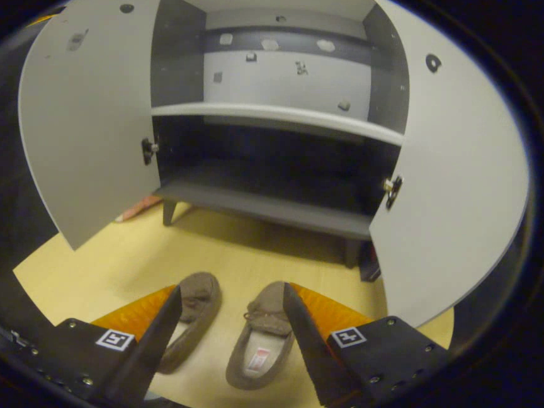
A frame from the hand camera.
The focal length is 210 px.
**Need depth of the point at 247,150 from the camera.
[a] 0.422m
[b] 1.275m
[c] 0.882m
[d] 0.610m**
[d]

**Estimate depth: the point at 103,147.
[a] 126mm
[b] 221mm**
[b]

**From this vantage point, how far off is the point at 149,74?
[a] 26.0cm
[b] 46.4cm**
[a]

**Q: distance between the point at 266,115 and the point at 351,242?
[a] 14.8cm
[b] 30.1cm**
[b]

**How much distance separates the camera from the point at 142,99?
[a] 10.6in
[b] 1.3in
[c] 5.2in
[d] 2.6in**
[a]

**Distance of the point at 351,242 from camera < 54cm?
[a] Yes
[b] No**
[a]

